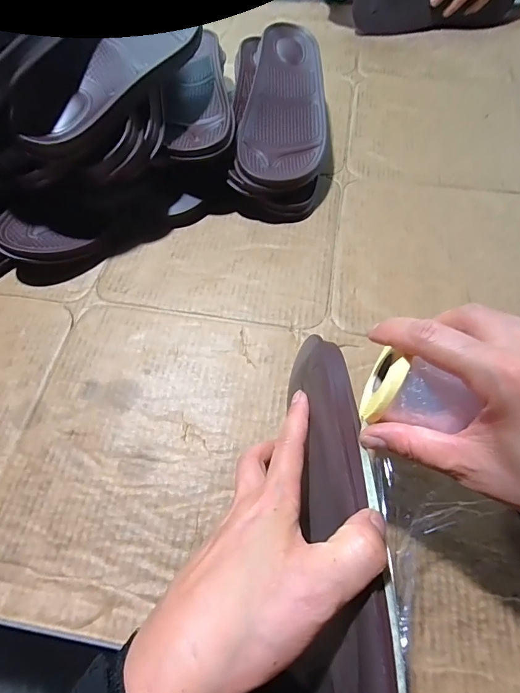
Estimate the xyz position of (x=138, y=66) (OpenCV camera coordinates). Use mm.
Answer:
(-118, -271, 371)

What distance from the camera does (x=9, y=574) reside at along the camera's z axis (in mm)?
271

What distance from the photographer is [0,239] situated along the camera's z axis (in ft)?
1.21

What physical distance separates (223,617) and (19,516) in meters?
0.21

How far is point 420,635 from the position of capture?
249mm

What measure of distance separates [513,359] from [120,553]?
0.911 ft

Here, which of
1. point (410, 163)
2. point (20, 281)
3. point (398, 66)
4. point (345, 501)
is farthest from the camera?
point (398, 66)

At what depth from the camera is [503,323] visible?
192mm

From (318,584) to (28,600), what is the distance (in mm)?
222

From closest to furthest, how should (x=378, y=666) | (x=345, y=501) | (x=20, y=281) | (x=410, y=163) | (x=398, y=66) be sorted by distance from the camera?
1. (x=378, y=666)
2. (x=345, y=501)
3. (x=20, y=281)
4. (x=410, y=163)
5. (x=398, y=66)

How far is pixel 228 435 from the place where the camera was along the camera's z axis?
12.32 inches

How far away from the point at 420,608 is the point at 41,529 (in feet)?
0.90

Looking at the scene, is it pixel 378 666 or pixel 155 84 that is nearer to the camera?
pixel 378 666

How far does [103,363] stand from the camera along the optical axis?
34.8 cm

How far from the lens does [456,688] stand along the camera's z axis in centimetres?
23.7

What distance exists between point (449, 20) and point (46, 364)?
84.7cm

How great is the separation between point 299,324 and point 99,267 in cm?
22.1

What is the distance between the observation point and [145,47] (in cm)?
38.3

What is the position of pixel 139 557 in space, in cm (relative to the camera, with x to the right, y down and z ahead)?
(-8.6, 15.1, 27.5)

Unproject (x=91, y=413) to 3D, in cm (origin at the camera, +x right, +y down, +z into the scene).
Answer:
(-14.4, 5.7, 32.7)

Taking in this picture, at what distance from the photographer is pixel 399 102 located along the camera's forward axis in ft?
1.83

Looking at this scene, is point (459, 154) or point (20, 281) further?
point (459, 154)

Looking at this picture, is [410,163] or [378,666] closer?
[378,666]
